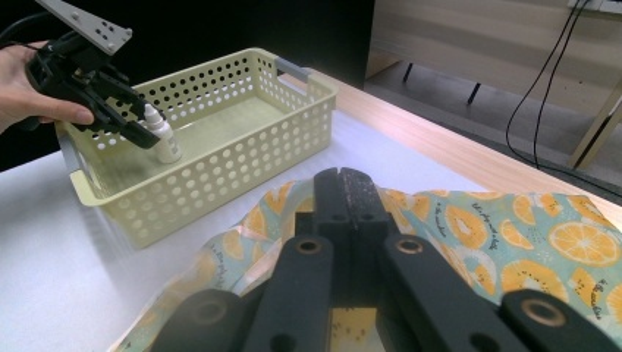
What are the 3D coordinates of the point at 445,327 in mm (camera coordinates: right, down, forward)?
(20, 23, 48)

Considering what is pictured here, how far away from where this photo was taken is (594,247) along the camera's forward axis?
281mm

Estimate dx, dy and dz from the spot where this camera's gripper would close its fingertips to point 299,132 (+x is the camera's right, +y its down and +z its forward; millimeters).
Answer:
(-21, -58, 270)

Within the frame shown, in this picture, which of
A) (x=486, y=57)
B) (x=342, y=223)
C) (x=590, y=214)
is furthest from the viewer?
(x=486, y=57)

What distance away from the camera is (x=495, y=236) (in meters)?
0.304

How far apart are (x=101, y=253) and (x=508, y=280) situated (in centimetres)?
39.6

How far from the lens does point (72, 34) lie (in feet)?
1.030

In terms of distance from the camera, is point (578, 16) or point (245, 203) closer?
point (245, 203)

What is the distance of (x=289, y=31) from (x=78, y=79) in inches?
32.14

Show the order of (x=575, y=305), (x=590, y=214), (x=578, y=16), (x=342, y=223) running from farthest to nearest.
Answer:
(x=578, y=16) → (x=590, y=214) → (x=575, y=305) → (x=342, y=223)

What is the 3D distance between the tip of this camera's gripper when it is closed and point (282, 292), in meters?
0.059

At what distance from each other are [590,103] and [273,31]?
3.829 ft

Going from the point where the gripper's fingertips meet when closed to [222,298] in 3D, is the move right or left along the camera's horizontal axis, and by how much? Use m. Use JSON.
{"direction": "left", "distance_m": 0.025}

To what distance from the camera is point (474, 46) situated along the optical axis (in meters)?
1.322

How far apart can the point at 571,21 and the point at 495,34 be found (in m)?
0.241

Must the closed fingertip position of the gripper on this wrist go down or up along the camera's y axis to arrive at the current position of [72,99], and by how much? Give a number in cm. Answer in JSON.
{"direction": "up", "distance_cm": 8.5}

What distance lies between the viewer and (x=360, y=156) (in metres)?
0.421

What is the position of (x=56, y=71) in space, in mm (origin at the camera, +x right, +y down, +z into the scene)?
(-252, -103, 314)

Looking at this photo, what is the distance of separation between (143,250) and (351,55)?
1189 mm

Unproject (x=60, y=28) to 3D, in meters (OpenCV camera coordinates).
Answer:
(-0.486, -0.286, 0.616)

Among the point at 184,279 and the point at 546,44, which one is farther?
the point at 546,44

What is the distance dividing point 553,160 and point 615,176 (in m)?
0.204

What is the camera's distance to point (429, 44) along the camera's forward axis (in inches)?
57.69

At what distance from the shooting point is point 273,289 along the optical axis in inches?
2.25

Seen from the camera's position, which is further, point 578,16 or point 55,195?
point 578,16

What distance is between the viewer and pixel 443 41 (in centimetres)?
140.5

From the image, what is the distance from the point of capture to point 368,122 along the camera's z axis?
511 millimetres
